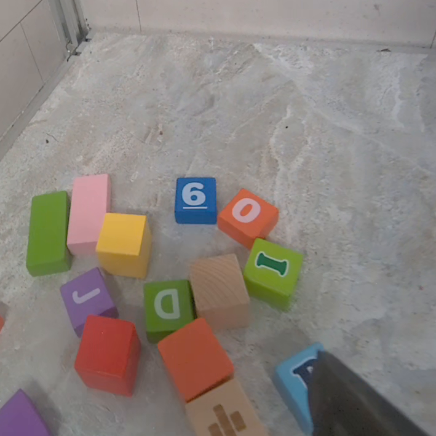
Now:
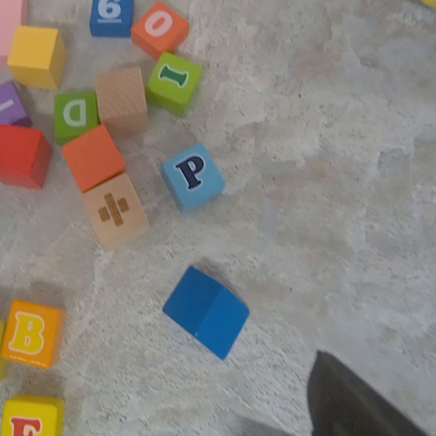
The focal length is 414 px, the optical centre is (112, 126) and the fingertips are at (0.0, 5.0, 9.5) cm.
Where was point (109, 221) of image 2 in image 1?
out of view
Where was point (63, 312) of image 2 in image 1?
out of view
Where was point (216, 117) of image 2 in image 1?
[326, 311]
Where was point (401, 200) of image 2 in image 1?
out of view
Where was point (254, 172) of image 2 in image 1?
[389, 383]
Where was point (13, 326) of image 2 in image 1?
out of view
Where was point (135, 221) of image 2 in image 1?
out of view
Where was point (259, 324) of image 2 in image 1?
out of view
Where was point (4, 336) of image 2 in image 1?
out of view
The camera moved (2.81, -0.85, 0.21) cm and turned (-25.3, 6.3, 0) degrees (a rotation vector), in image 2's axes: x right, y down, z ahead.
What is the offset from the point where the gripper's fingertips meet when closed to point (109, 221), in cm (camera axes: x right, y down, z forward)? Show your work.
Match in image 1: out of view, so can't triangulate
Depth ≈ 22.8 cm
Right of the camera ≈ -0.2 cm
Down from the camera ≈ 4.9 cm
Offset = (right, down, depth) − fingertips = (-0.2, 4.9, 22.8) − (0.0, 5.0, 9.5) = (-0.2, -0.1, 13.3) cm
Between the fingers? no
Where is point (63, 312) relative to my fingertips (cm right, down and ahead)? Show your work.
Match in image 1: out of view, so can't triangulate
Depth ≈ 23.4 cm
Right of the camera ≈ -2.8 cm
Down from the camera ≈ 9.8 cm
Offset = (right, down, depth) − fingertips = (-2.8, 9.8, 23.4) − (0.0, 5.0, 9.5) = (-2.8, 4.8, 13.9) cm
Between the fingers? no
